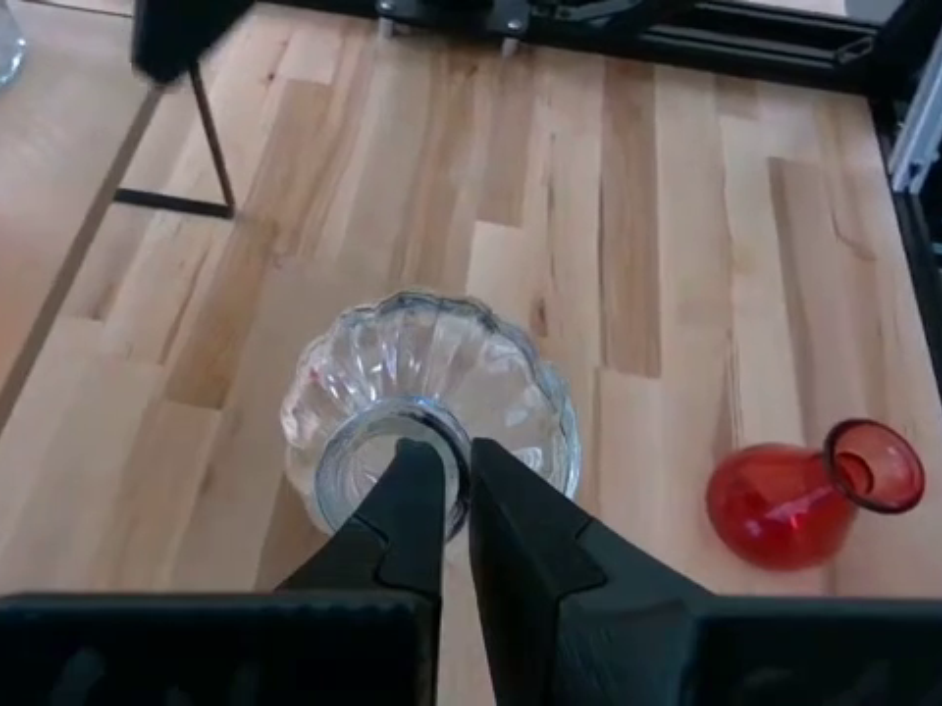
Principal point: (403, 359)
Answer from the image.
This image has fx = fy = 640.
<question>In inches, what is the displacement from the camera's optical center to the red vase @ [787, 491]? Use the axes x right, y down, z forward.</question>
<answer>7.6, 2.6, 12.4</answer>
